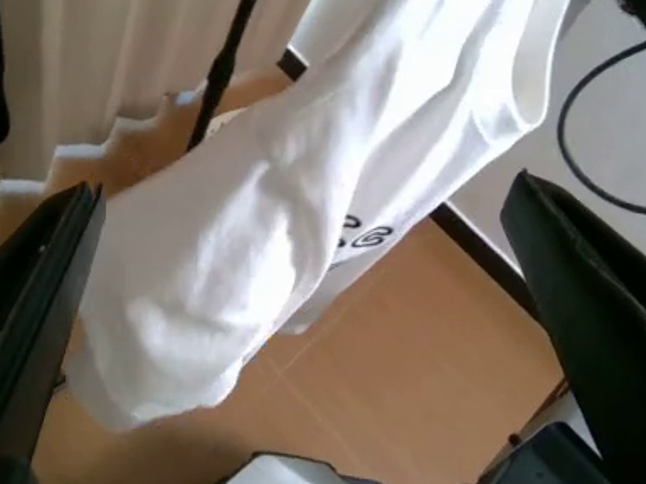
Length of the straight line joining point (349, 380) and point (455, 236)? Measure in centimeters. 67
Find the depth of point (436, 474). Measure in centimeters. 149
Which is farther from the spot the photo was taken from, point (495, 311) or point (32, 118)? point (495, 311)
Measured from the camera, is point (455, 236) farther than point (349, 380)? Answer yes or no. yes
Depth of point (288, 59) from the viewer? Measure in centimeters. 190
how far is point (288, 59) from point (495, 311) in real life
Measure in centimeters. 110
